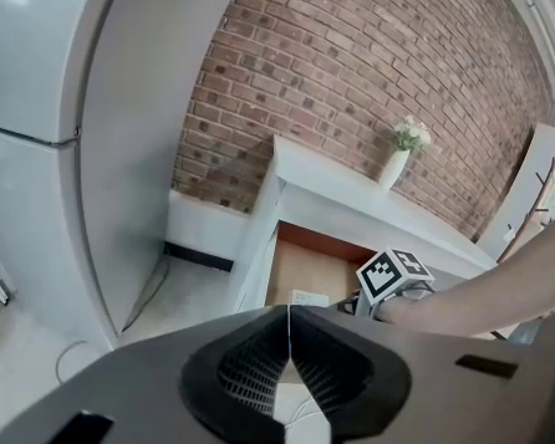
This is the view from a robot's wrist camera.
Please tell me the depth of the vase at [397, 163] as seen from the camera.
About 0.729 m.
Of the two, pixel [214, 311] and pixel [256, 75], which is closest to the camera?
Pixel [256, 75].
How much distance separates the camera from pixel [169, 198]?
About 0.797 m.
